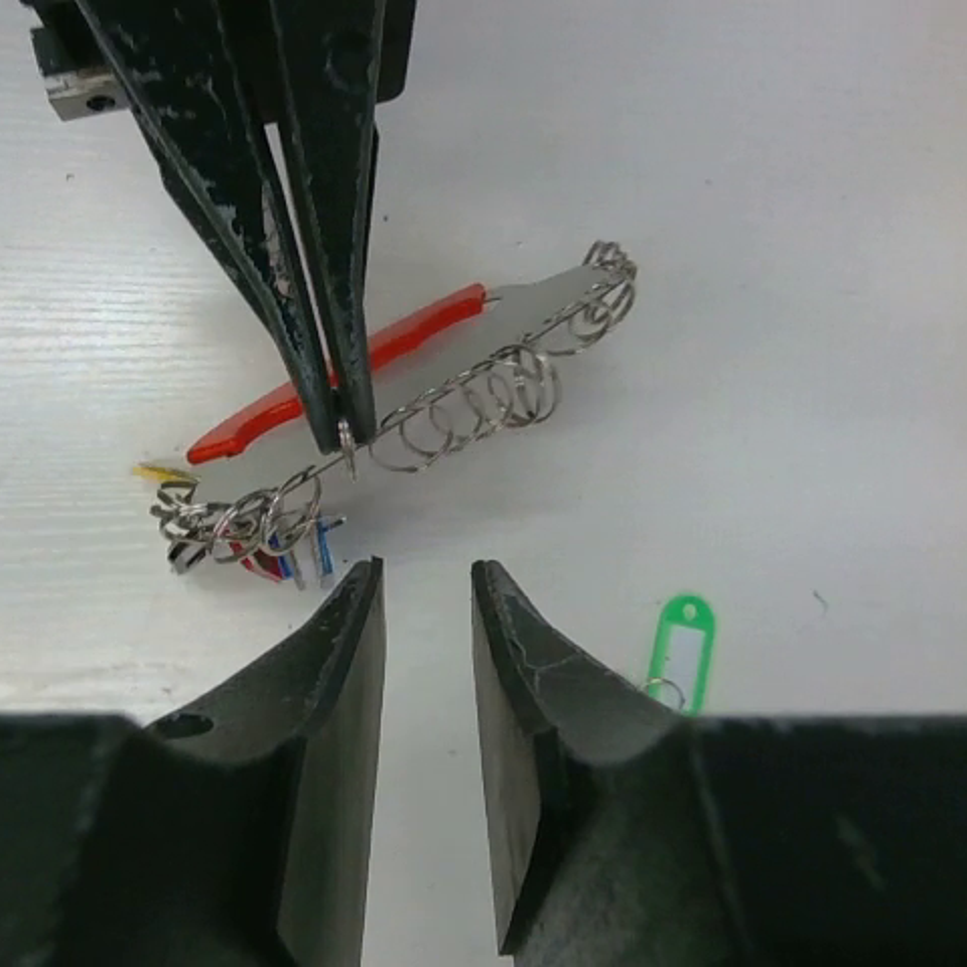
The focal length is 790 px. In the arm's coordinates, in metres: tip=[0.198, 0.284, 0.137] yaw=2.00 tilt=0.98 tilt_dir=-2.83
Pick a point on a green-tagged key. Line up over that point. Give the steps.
Green-tagged key: at (687, 625)
Where the gripper would land: (372, 562)
Gap right in the picture ≈ 0.116 m
Gap up in the picture ≈ -0.023 m
Picture right, in the arm's axes = (cos(yaw), sin(yaw)) = (cos(2.00), sin(2.00)) = (-0.416, 0.909)
Picture up, in the arm's axes = (-sin(yaw), cos(yaw)) = (-0.909, -0.416)
Move = gap right × picture right + gap up × picture up = 0.116 × (-0.416, 0.909) + (-0.023) × (-0.909, -0.416) = (-0.027, 0.115) m
Target = tip + move = (0.198, 0.284) + (-0.027, 0.115) = (0.171, 0.399) m
Distance to move = √((-0.027)² + 0.115²) = 0.118 m
Lined up to begin with (within 0.02 m)? 0.118 ≥ 0.02, so no
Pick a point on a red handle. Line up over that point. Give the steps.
Red handle: at (401, 337)
Where the gripper would land: (372, 562)
Gap right in the picture ≈ 0.010 m
Gap up in the picture ≈ 0.079 m
Picture right, in the arm's axes = (cos(yaw), sin(yaw)) = (cos(2.00), sin(2.00)) = (-0.416, 0.909)
Picture up, in the arm's axes = (-sin(yaw), cos(yaw)) = (-0.909, -0.416)
Move = gap right × picture right + gap up × picture up = 0.010 × (-0.416, 0.909) + 0.079 × (-0.909, -0.416) = (-0.076, -0.024) m
Target = tip + move = (0.198, 0.284) + (-0.076, -0.024) = (0.122, 0.260) m
Distance to move = √((-0.076)² + (-0.024)²) = 0.080 m
Lined up to begin with (within 0.02 m)? 0.080 ≥ 0.02, so no
